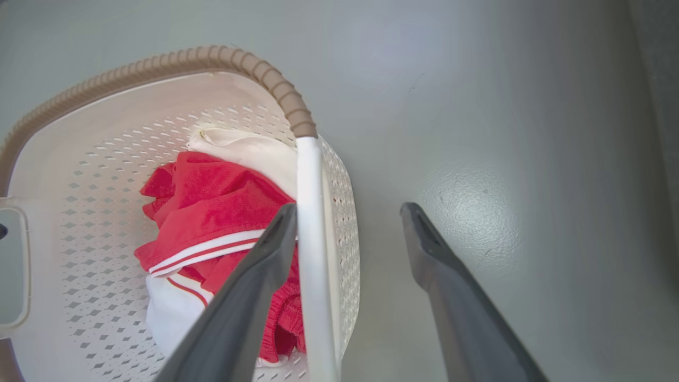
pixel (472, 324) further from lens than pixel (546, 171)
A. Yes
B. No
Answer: B. No
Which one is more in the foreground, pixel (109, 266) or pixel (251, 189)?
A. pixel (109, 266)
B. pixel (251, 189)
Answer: B. pixel (251, 189)
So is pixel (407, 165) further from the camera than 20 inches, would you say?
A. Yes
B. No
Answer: B. No
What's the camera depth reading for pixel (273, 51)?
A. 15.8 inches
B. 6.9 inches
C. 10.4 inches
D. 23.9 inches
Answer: C. 10.4 inches
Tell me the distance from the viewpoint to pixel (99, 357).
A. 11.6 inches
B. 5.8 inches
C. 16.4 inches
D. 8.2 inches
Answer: D. 8.2 inches
